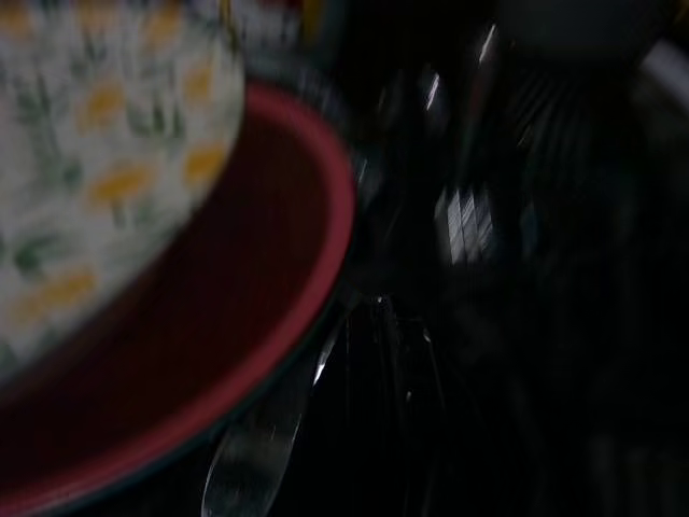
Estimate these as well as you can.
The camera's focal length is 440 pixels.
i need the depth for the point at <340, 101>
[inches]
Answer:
9 in
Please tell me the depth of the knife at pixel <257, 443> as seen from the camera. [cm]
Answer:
12 cm
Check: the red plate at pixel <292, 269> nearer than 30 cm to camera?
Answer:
yes
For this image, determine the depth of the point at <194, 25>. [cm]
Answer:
17 cm
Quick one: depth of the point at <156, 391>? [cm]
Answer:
13 cm
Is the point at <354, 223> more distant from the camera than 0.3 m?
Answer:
no
